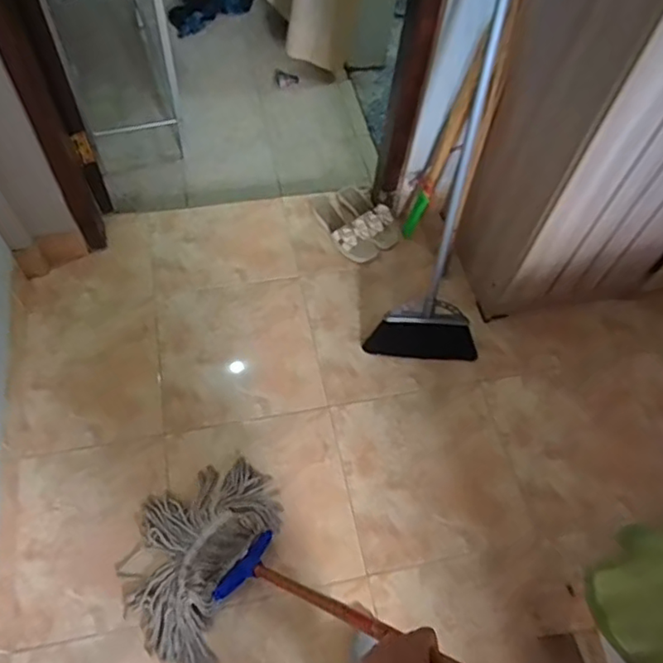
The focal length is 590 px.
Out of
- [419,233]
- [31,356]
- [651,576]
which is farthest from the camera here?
[419,233]

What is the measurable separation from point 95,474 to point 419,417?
776 mm

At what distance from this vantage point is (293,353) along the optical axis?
1.55 m

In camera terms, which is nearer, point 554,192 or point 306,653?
point 306,653

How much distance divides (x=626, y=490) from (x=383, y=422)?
611 millimetres

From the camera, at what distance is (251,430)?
143.9 cm

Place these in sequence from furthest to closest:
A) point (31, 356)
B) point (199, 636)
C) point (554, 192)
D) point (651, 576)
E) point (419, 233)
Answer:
point (419, 233) > point (31, 356) > point (554, 192) > point (199, 636) > point (651, 576)

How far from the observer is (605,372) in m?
1.54

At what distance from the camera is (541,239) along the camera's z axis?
1428 mm

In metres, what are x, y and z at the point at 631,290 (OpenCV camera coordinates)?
(0.797, -0.110, 1.570)

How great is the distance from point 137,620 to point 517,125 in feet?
4.42

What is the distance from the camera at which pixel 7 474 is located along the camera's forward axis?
4.293ft

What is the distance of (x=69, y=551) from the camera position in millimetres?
1244

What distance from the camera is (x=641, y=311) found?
1.61 m

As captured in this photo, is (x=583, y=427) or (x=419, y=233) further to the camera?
(x=419, y=233)

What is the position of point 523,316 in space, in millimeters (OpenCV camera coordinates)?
(523, -41, 1608)

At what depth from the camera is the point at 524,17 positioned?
1228 millimetres

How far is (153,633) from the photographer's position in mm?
1180

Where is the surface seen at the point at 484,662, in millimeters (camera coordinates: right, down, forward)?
(312, 675, 1208)

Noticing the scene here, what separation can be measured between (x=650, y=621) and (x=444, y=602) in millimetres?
504

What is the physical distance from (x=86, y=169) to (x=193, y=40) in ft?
3.51

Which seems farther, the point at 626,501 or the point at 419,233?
the point at 419,233

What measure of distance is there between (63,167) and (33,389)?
21.61 inches
